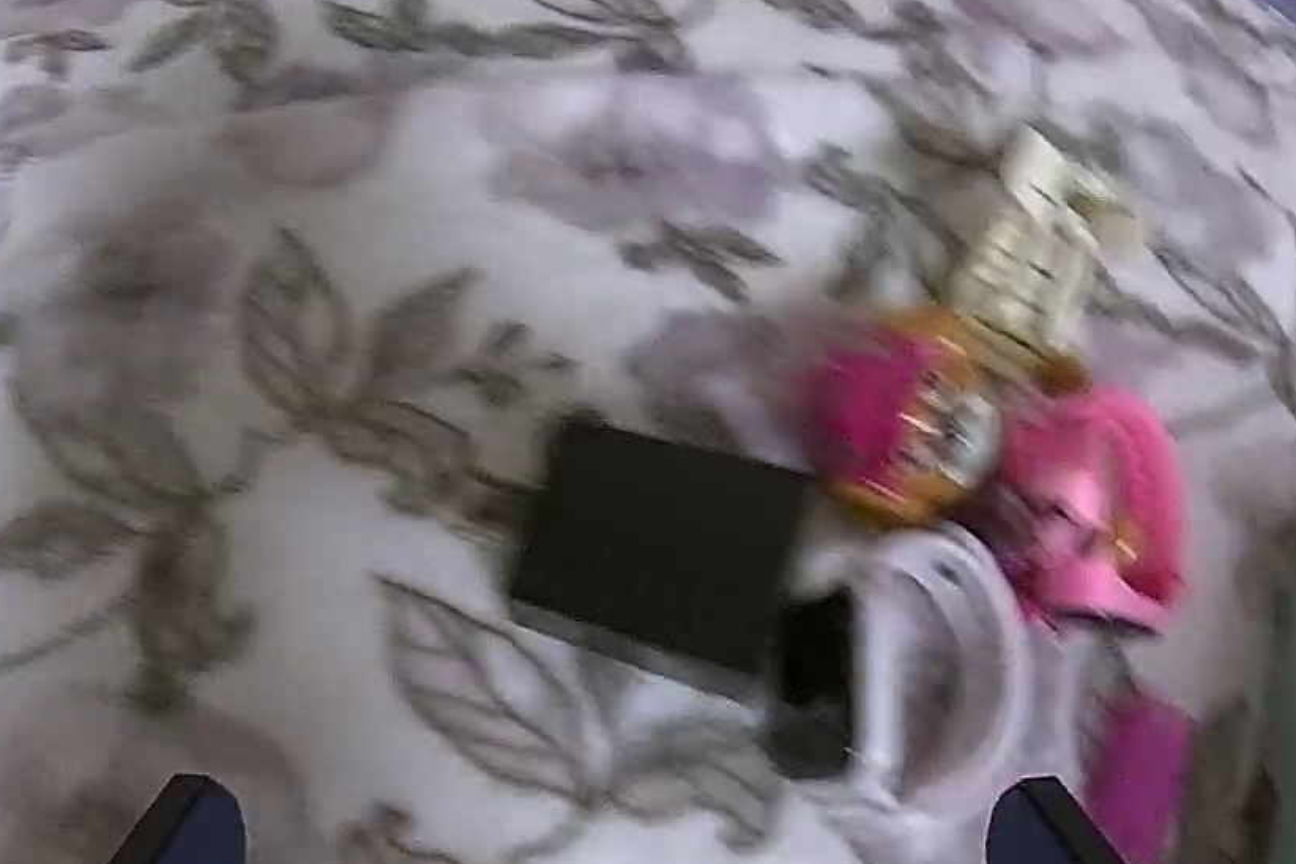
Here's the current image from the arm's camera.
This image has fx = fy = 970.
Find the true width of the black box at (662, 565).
5.0 centimeters

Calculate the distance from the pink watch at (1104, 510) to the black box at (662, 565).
8.4 centimeters

